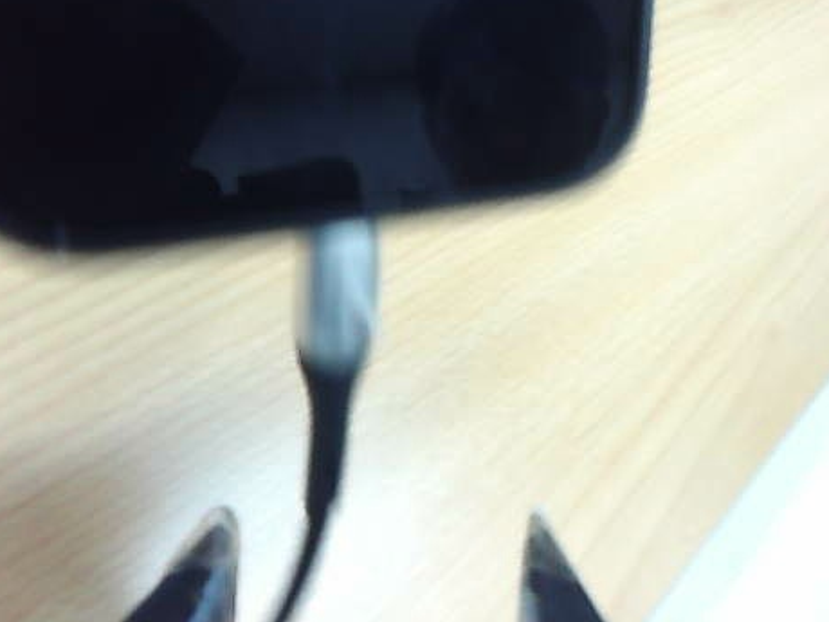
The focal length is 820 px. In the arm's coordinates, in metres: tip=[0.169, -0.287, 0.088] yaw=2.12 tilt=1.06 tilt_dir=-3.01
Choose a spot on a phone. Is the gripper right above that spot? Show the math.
Phone: pixel (197, 11)
Where the gripper would land: (182, 556)
Error right in the picture ≈ -0.035 m
Error up in the picture ≈ 0.047 m
Picture right, in the arm's axes = (cos(yaw), sin(yaw)) = (cos(2.12), sin(2.12)) = (-0.522, 0.853)
Picture up, in the arm's axes = (-sin(yaw), cos(yaw)) = (-0.853, -0.522)
Move = error right * picture right + error up * picture up = -0.035 * (-0.522, 0.853) + 0.047 * (-0.853, -0.522) = (-0.022, -0.054) m
Target = tip + move = (0.169, -0.287) + (-0.022, -0.054) = (0.147, -0.341) m
Length of the move = sqrt((-0.022)^2 + (-0.054)^2) = 0.058 m
Lined up (within 0.02 m)? 0.058 >= 0.02, so no
